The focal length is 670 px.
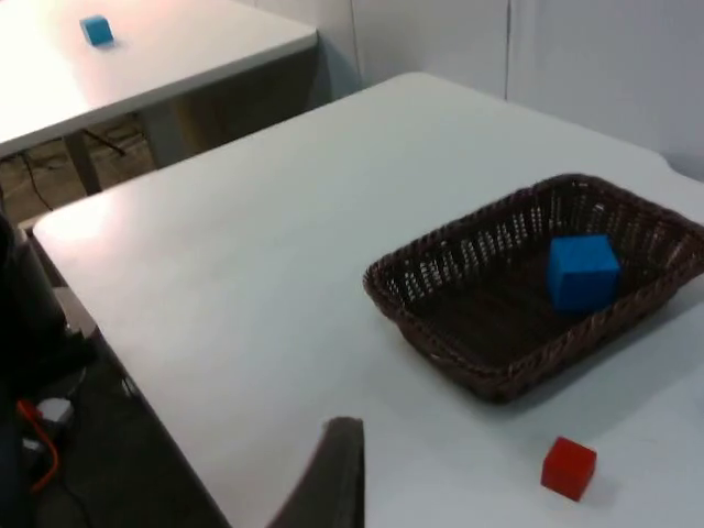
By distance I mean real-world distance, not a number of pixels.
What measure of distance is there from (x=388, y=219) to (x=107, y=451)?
1050 mm

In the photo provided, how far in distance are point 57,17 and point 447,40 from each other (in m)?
1.099

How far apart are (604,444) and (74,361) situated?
0.446 metres

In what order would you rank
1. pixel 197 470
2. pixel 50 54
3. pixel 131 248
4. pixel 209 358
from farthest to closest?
pixel 50 54 → pixel 131 248 → pixel 209 358 → pixel 197 470

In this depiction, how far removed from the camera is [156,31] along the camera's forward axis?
1.513 metres

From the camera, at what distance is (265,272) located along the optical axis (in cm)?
75.7

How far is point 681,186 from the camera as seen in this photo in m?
0.812

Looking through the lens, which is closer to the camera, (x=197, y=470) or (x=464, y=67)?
(x=197, y=470)

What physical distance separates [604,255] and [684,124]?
333 mm

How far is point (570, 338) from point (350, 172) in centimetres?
47.2

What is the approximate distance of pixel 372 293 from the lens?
0.605 metres

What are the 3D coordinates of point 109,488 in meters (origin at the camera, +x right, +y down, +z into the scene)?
(-0.521, 0.446, 1.461)

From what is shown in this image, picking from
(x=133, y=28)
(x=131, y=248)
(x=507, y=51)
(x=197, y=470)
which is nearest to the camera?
(x=197, y=470)

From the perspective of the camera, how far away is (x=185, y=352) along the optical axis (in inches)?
26.11

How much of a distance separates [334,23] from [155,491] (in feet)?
3.398

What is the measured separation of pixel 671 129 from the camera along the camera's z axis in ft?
2.793

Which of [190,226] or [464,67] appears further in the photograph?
[464,67]

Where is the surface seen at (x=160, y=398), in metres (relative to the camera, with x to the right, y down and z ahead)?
(-0.174, 0.106, 0.616)

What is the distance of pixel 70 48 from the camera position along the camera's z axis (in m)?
1.466

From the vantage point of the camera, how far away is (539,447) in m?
0.533

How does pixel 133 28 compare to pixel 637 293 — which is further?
pixel 133 28

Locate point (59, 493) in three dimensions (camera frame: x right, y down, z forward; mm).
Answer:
(-629, 456, 1464)

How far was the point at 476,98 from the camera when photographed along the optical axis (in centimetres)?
107.5
